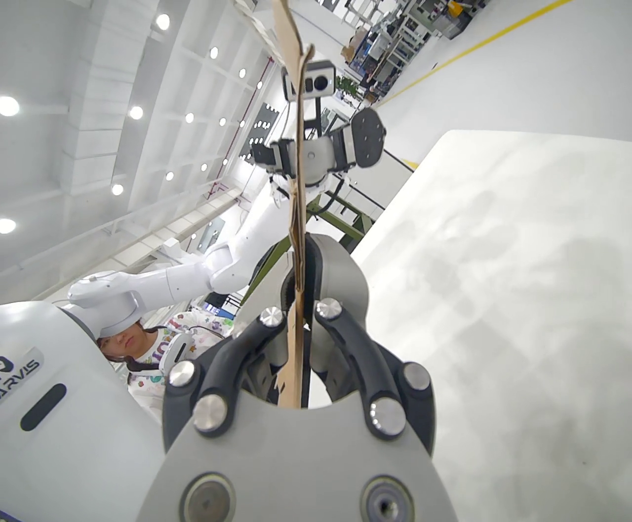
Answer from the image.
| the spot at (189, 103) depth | 477cm |
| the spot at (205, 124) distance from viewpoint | 557cm |
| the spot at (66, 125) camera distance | 343cm |
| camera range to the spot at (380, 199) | 154cm |
